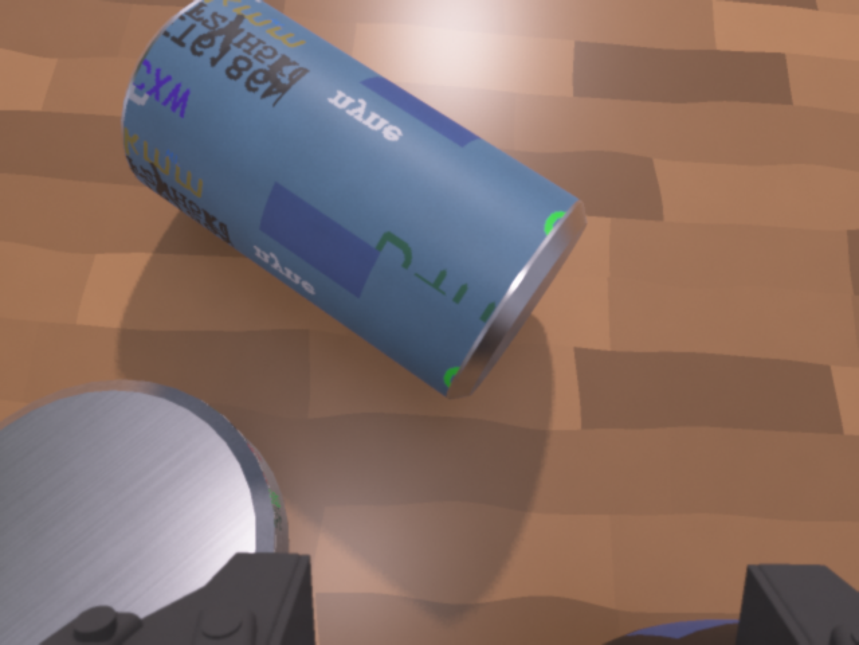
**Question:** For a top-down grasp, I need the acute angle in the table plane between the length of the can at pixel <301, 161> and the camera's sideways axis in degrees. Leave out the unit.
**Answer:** 35

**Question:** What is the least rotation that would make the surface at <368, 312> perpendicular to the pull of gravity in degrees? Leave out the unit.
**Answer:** 69

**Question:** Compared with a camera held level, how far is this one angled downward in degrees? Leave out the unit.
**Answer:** 69

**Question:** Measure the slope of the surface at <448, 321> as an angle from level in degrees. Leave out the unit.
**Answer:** 46

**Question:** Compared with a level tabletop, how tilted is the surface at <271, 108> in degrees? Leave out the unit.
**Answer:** 13

